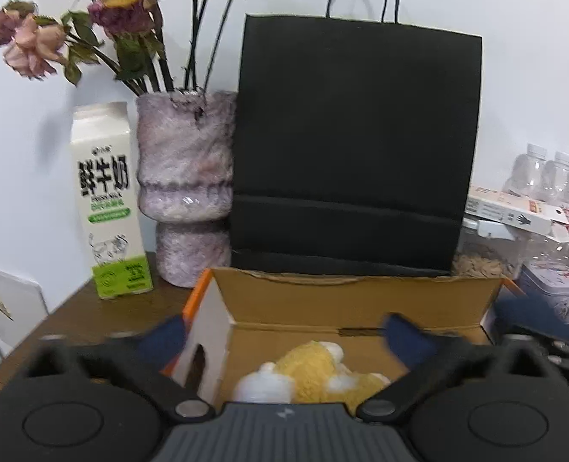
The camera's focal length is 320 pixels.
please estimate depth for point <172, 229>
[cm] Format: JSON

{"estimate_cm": 37.0}

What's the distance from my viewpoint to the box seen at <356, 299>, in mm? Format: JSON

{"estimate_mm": 309}

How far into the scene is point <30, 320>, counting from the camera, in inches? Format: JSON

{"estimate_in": 26.2}

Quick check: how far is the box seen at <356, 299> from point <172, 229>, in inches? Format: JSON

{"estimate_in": 9.0}

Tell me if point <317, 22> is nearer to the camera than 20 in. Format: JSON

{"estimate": true}

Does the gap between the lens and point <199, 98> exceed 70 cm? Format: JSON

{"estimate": false}

